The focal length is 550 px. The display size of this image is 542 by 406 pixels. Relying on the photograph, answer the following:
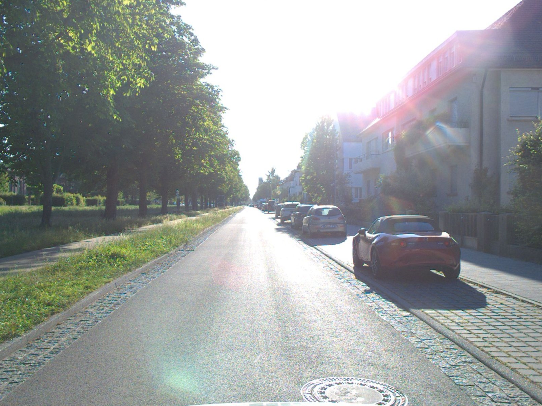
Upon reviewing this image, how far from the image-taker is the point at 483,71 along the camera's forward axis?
24572 millimetres

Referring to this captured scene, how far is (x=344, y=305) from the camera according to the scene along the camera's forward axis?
27.5 ft

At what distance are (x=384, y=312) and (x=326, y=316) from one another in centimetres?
95

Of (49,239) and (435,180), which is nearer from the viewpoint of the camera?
(49,239)

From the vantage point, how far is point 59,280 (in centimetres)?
1023

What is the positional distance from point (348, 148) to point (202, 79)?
2827 centimetres

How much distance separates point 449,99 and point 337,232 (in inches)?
357

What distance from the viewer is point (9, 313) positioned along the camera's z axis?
7175mm

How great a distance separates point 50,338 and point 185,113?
75.4ft

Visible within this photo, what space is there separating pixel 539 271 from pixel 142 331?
28.3ft

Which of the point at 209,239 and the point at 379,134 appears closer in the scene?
the point at 209,239

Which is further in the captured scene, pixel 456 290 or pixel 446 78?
pixel 446 78

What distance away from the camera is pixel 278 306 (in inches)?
324

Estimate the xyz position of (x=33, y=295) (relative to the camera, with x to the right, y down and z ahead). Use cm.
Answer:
(-358, 134, 822)

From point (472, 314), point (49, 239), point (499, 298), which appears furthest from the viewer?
point (49, 239)

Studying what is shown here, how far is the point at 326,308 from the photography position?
816 cm

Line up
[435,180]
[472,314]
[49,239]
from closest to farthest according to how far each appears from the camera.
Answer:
1. [472,314]
2. [49,239]
3. [435,180]

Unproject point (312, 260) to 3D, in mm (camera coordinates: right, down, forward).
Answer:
(1144, 1522, 15198)

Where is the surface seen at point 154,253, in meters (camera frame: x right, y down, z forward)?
(-3.26, 1.35, 15.34)

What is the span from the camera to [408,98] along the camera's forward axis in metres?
32.0

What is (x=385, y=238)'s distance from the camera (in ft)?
36.7

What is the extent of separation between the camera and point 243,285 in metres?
10.2

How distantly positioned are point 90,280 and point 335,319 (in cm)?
512
